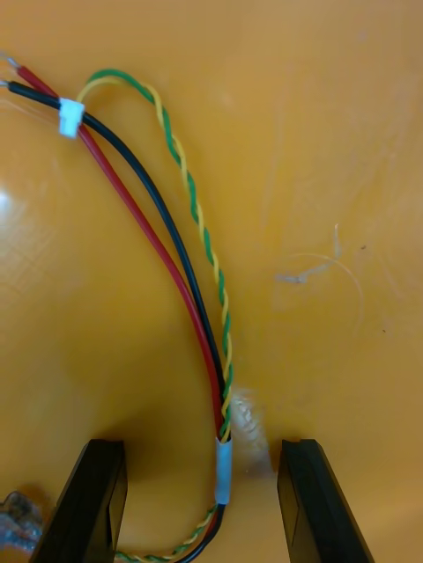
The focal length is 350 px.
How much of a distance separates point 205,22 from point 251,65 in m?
0.011

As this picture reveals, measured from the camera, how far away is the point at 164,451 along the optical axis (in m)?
0.101

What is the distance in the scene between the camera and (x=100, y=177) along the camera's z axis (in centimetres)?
7.1

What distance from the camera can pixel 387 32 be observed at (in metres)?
0.064

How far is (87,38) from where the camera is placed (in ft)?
0.204

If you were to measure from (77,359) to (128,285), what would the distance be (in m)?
0.025

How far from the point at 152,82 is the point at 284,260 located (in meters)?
0.046

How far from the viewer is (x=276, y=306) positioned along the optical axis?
3.33 inches

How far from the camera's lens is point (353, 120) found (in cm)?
7.0

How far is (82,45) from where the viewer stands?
6.2 cm

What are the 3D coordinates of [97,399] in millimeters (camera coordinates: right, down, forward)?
(-28, 32, 92)

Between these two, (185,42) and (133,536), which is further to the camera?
(133,536)

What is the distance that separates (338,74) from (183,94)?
0.099 feet

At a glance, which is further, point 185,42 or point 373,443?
point 373,443

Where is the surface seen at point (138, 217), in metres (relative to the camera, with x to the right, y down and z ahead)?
(-0.014, -0.013, 0.074)

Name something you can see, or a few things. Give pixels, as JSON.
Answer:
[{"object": "cable", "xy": [221, 465]}]

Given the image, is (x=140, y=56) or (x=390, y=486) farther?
(x=390, y=486)

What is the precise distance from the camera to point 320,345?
89 millimetres
